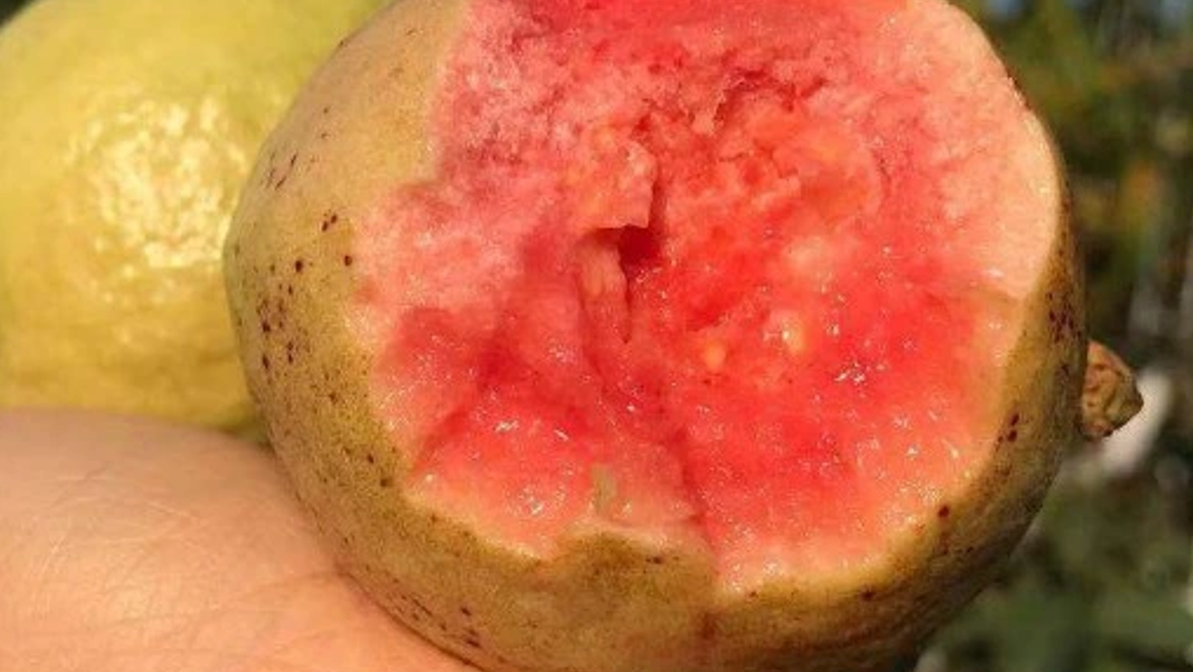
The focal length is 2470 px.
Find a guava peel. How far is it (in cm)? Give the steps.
Location: (663, 311)
Edges: (233, 233), (1114, 410)
Span in the image = sqrt((1114 - 233)**2 + (410 - 233)**2) = 899 px
Physical span ~ 8.0 cm
Distance = focal length * physical span / span in the image = 2470 * 8.0 / 899 = 22.0 cm
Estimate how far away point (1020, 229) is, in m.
0.219
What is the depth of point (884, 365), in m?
0.220
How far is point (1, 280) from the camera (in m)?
0.265
